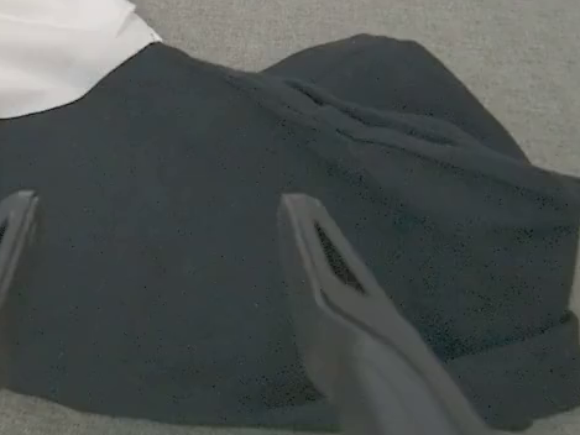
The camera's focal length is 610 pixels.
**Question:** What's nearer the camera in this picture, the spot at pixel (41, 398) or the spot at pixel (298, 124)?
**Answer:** spot at pixel (41, 398)

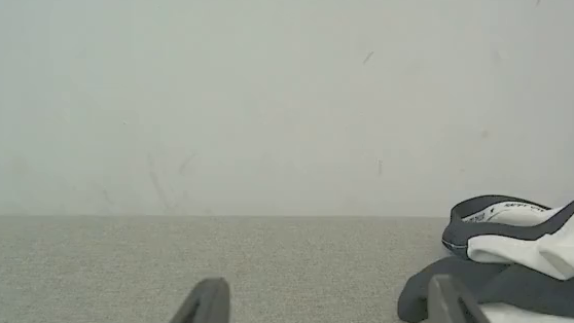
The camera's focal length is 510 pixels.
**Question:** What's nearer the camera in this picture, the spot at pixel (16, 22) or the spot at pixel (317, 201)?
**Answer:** spot at pixel (16, 22)

